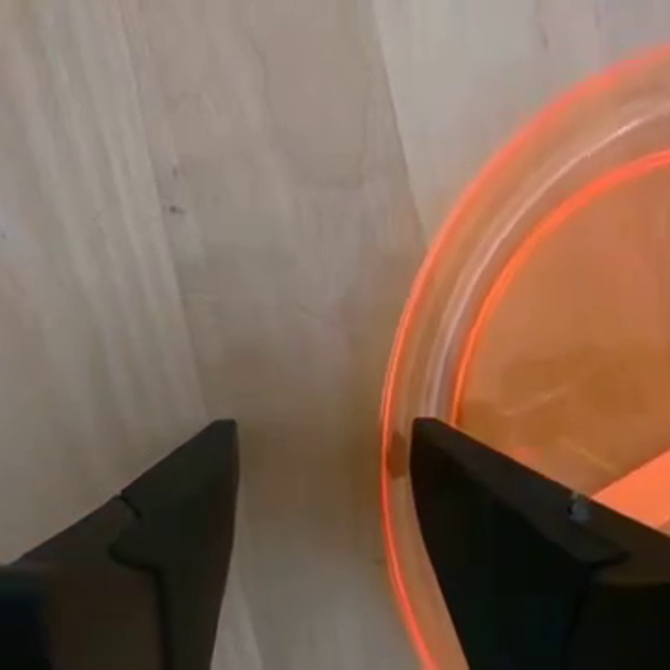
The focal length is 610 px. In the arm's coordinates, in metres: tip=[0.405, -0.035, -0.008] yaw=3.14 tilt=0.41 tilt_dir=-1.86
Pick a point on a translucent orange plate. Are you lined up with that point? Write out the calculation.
Translucent orange plate: pixel (626, 334)
Spot straight below the gripper: (321, 441)
Error right in the image ≈ 0.059 m
Error up in the image ≈ 0.020 m
Image right, in the arm's axes = (cos(yaw), sin(yaw)) = (cos(3.14), sin(3.14)) = (-1.000, 0.002)
Image up, in the arm's axes = (-sin(yaw), cos(yaw)) = (-0.002, -1.000)
Move = error right × image right + error up × image up = 0.059 × (-1.000, 0.002) + 0.020 × (-0.002, -1.000) = (-0.059, -0.020) m
Goal = tip + move = (0.405, -0.035) + (-0.059, -0.020) = (0.346, -0.055) m
Distance to move = √((-0.059)² + (-0.020)²) = 0.062 m
Lined up (within 0.02 m)? 0.062 ≥ 0.02, so no
